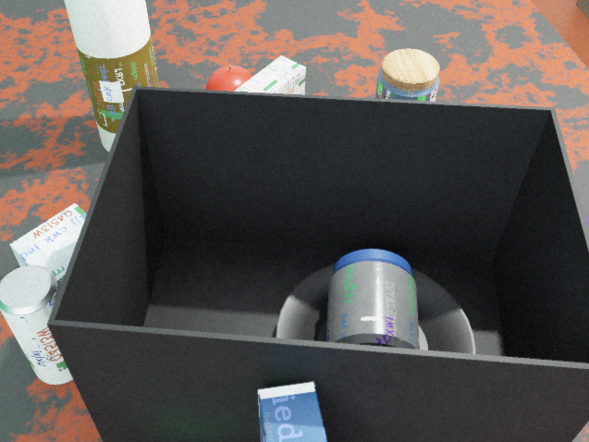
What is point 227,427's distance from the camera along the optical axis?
55.3cm

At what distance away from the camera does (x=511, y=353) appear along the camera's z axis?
2.200 ft

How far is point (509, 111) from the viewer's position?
2.000 feet

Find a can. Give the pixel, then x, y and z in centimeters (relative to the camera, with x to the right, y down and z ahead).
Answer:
[30,319], at (-22.7, 8.4, 56.7)

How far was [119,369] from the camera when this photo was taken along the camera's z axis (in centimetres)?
49.1

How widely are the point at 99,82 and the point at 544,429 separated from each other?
590 mm

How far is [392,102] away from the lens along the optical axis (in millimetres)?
610

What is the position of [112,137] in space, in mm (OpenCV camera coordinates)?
(-233, -107, 850)

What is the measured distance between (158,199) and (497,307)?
0.38 m

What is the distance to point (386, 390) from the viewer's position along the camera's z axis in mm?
483

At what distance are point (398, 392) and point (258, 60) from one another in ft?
2.15

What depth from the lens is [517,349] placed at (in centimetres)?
65.4

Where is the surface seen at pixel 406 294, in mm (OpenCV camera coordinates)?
(105, 69, 640)

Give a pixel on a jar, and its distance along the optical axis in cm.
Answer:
(373, 300), 62.2 cm

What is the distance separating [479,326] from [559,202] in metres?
0.19

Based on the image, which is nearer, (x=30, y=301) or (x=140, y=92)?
(x=30, y=301)

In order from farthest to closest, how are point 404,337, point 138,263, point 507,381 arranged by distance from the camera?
point 138,263
point 404,337
point 507,381

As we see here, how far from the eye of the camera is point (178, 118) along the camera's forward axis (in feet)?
2.10

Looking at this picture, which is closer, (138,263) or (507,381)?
(507,381)
